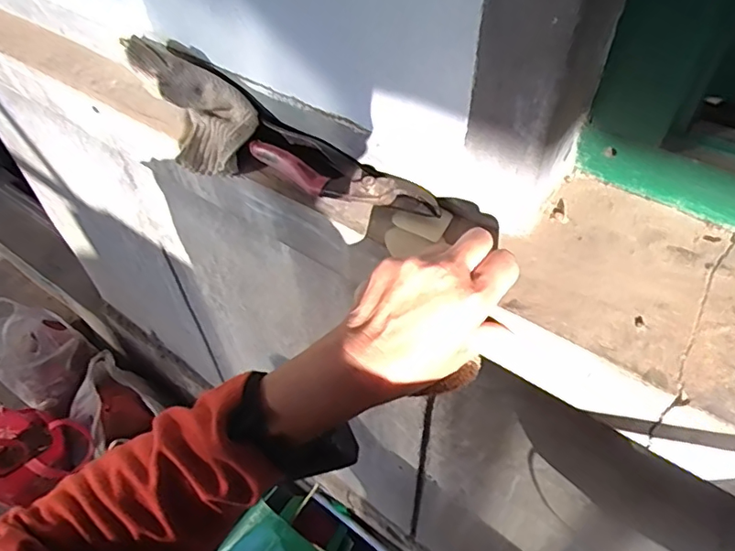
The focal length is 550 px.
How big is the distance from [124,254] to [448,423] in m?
0.848

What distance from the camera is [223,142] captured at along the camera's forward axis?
474 mm

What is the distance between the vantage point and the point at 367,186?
16.87 inches

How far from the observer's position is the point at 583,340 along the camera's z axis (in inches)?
13.91

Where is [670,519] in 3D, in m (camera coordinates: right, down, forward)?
(0.279, 0.225, 0.507)

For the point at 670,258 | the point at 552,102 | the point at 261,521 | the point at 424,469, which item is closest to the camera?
the point at 552,102

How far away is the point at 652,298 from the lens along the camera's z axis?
1.211 ft

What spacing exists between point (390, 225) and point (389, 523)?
91.8 cm

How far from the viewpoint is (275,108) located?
1.598 feet

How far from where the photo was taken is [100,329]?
1748mm

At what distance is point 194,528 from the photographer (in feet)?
1.124

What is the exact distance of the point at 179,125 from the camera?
0.532m

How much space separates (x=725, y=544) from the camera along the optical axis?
48.8 centimetres

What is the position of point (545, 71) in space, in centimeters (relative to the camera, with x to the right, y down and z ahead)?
(10.0, -11.4, 30.8)

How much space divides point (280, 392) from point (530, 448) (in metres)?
0.352

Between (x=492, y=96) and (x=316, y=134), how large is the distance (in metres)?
0.185

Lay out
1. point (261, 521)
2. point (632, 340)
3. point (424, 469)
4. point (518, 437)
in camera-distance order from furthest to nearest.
point (261, 521) → point (424, 469) → point (518, 437) → point (632, 340)

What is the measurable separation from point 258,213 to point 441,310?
0.240 m

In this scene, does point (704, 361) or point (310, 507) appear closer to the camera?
point (704, 361)

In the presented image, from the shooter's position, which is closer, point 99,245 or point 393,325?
point 393,325

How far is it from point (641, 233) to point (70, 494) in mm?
425

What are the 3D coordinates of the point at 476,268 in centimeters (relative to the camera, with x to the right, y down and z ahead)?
(7.0, -0.4, 35.5)

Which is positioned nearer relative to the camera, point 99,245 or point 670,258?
point 670,258
